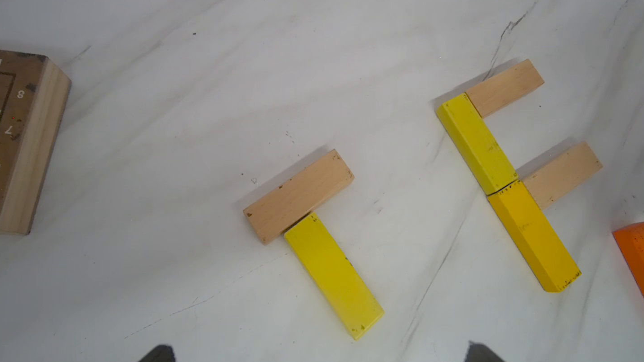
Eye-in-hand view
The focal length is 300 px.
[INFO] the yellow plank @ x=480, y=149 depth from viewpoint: 272mm
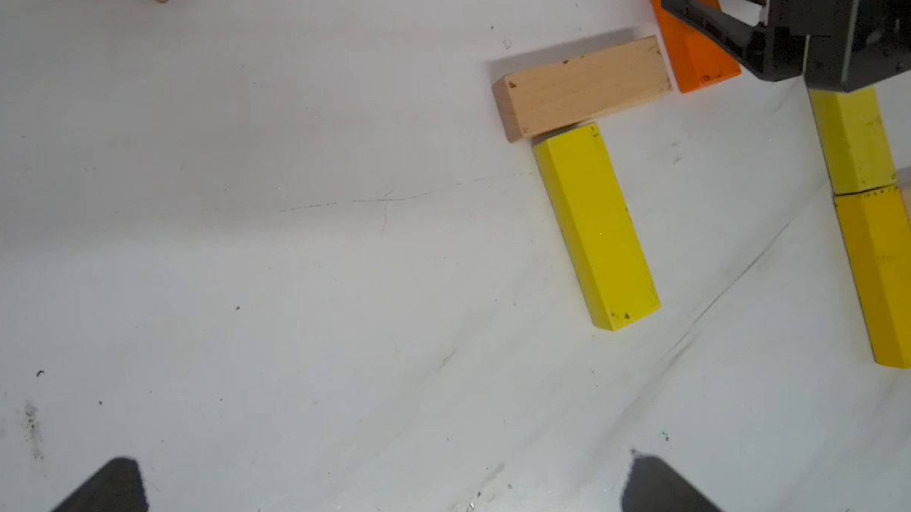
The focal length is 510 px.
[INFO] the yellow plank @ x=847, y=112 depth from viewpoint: 278mm
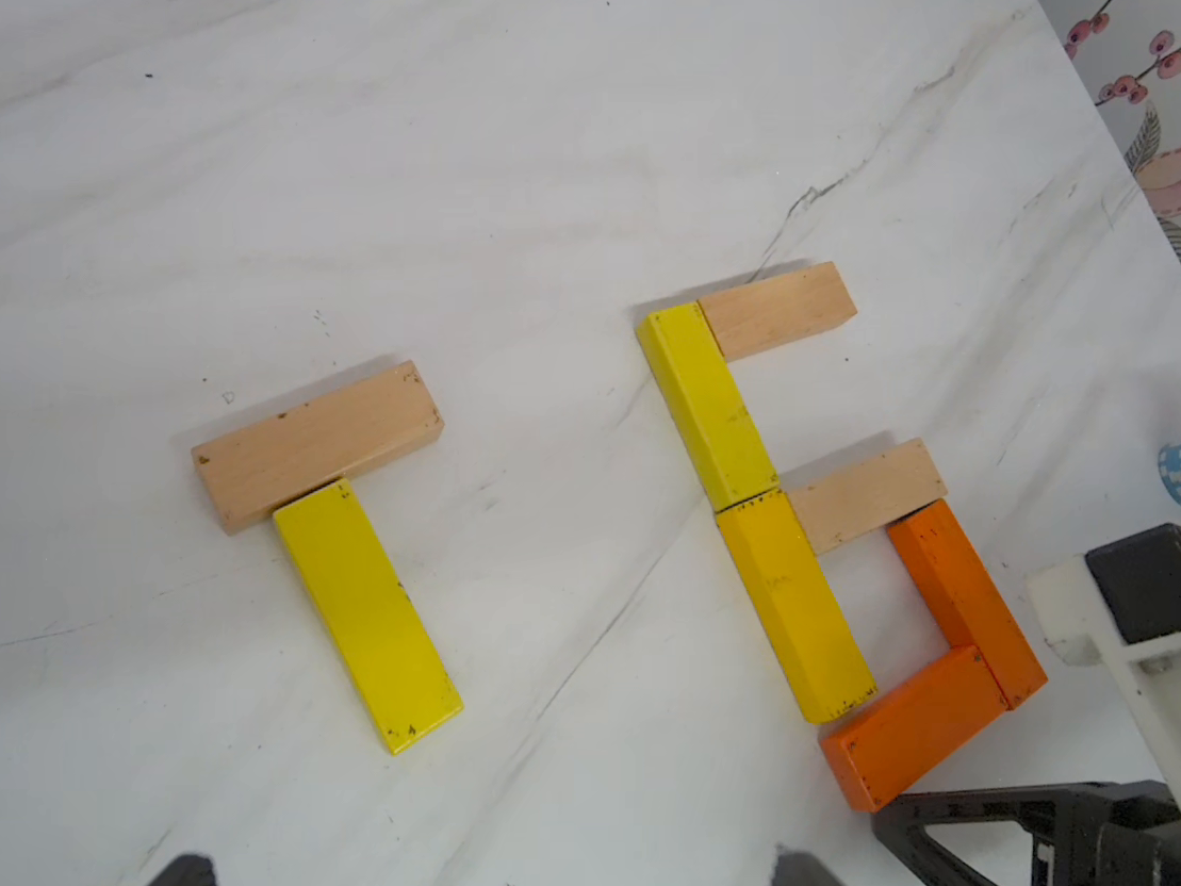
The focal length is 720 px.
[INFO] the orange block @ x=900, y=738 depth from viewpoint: 295mm
